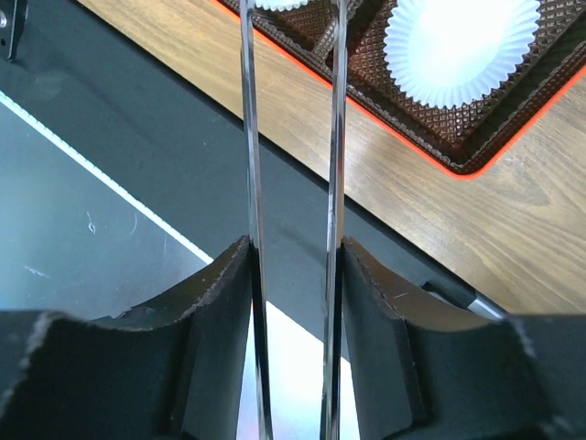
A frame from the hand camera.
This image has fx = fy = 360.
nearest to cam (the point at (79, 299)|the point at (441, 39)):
The point at (441, 39).
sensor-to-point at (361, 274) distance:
10.0 centimetres.
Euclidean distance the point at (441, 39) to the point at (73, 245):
41.1 centimetres.
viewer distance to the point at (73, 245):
40.1 centimetres.
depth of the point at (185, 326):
6.5 centimetres.
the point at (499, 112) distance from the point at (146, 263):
33.4 centimetres.
